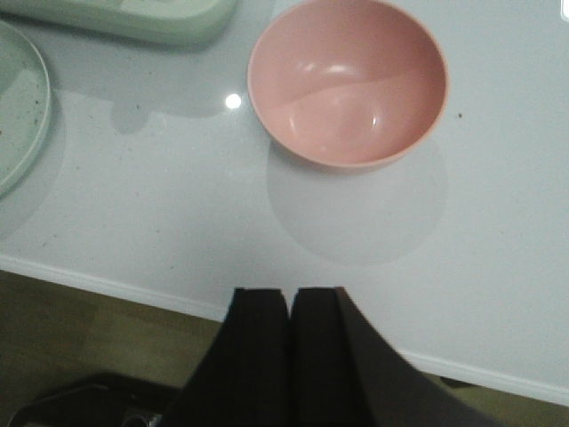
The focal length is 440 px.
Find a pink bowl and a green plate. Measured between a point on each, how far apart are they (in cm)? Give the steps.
Pink bowl: at (347, 79), depth ≈ 33.6 cm
Green plate: at (24, 80), depth ≈ 35.7 cm
Offset in the image plane ≈ 25.8 cm
Depth offset = 35.7 − 33.6 = 2.1 cm
Straight-line distance = √(offset in the image plane² + depth offset²) = √(25.8² + 2.1²) = 25.9 cm
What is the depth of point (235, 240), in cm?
31.8
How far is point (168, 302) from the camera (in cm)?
30.4
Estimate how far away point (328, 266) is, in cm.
31.0
